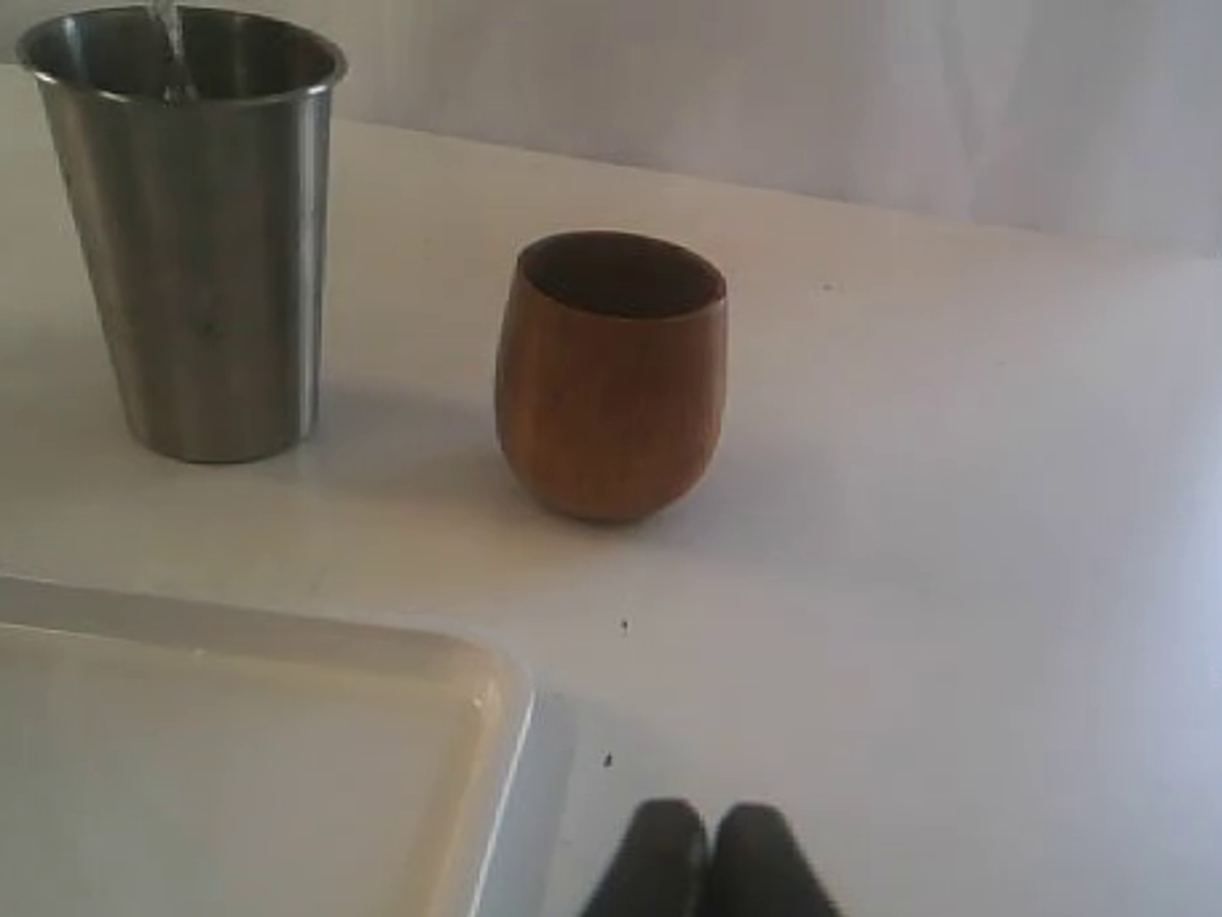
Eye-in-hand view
The camera is staying still. Which way should the white tray at (167,845) move so it's centred from side to side in the photo? -> right
Quick check: is the brown wooden cup less than 40 millimetres wide? True or false? -> false
in this photo, which way does the white tray at (167,845) have to slide to end up at the brown wooden cup: right or left? -> right
